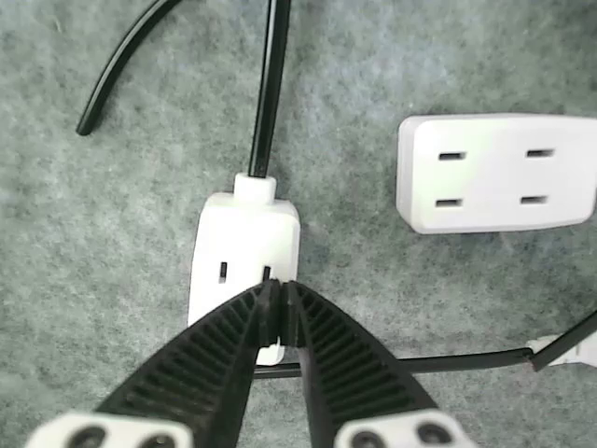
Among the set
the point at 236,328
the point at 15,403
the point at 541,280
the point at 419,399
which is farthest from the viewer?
the point at 15,403

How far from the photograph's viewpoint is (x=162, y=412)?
0.079 metres

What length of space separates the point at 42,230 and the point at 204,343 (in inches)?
2.75

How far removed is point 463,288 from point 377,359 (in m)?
0.054

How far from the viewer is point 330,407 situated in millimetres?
82

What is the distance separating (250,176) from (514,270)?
0.087 metres

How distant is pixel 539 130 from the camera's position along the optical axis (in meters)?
0.097

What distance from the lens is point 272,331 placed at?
0.375 ft

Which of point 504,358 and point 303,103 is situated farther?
point 504,358

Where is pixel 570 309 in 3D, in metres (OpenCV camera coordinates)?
(0.085, 0.028, 0.137)

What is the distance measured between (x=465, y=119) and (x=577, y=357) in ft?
0.302

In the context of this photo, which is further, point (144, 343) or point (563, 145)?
point (144, 343)

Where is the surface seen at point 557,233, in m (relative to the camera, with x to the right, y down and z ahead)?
(0.075, 0.003, 0.127)

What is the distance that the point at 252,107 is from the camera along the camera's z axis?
0.115 meters

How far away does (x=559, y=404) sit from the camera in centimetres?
15.3

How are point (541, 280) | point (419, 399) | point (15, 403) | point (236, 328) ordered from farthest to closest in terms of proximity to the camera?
1. point (15, 403)
2. point (541, 280)
3. point (236, 328)
4. point (419, 399)

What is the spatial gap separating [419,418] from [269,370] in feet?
0.236

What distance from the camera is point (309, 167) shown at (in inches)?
4.76

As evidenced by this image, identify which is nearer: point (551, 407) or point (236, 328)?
point (236, 328)

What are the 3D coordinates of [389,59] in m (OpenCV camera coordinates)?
(0.021, -0.043, 0.110)

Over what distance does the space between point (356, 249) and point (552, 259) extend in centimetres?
6.1

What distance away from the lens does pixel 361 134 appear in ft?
0.385

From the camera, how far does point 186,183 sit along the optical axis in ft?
0.404
